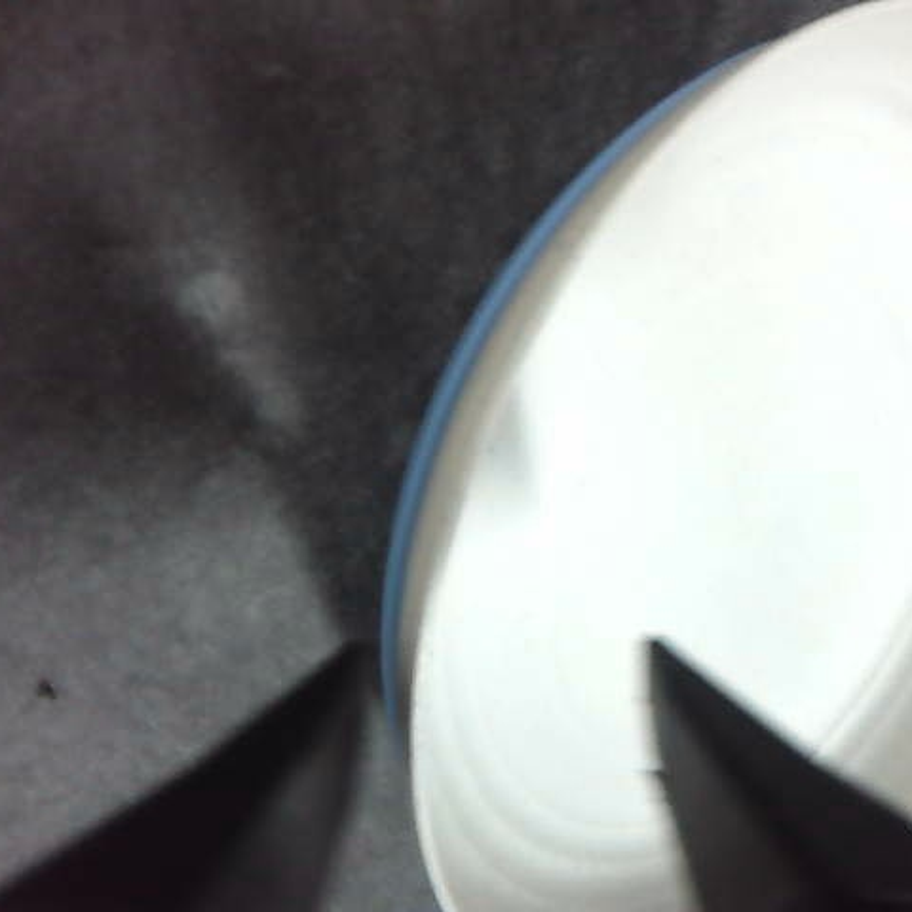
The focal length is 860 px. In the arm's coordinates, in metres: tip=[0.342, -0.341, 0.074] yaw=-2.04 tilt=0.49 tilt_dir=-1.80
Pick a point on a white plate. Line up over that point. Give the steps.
White plate: at (766, 413)
Spot straight below the gripper: (427, 586)
Error right in the picture ≈ 0.082 m
Error up in the picture ≈ 0.022 m
Picture right, in the arm's axes = (cos(yaw), sin(yaw)) = (cos(-2.04), sin(-2.04)) = (-0.452, -0.892)
Picture up, in the arm's axes = (-sin(yaw), cos(yaw)) = (0.892, -0.452)
Move = error right * picture right + error up * picture up = 0.082 * (-0.452, -0.892) + 0.022 * (0.892, -0.452) = (-0.017, -0.083) m
New position = tip + move = (0.342, -0.341) + (-0.017, -0.083) = (0.325, -0.424) m
Length of the move = sqrt((-0.017)^2 + (-0.083)^2) = 0.085 m
Lined up before the move (within 0.02 m)? 0.085 >= 0.02, so no
